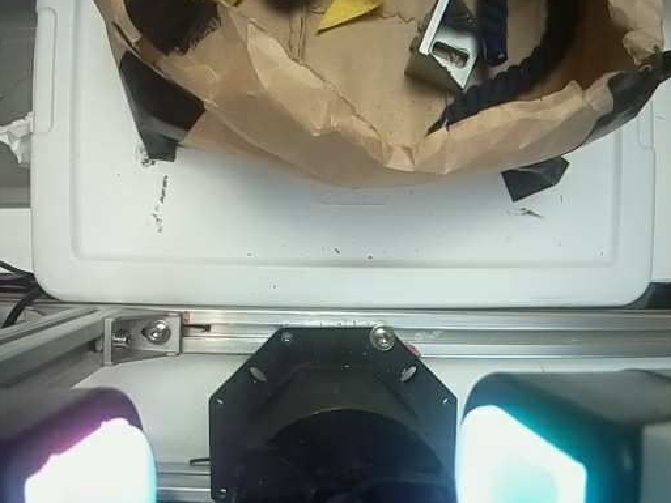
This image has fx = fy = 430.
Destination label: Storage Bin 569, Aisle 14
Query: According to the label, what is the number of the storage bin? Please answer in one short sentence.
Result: The storage bin number is 569.
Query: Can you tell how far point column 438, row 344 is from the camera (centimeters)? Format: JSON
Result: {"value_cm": 29.4}
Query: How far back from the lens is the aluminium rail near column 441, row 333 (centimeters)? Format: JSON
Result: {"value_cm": 29.5}
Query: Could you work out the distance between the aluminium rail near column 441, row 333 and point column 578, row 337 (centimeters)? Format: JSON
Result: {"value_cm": 9.6}
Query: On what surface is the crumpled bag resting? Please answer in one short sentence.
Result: The bag is resting on a white plastic lid or bin with a raised rim.
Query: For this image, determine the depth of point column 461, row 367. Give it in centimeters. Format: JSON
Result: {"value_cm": 29.6}
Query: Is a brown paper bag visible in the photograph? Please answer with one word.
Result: Yes
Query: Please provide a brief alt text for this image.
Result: An overhead view from a gripper camera shows an open, crumpled container with assorted items above a metal rail and a black mounting plate.
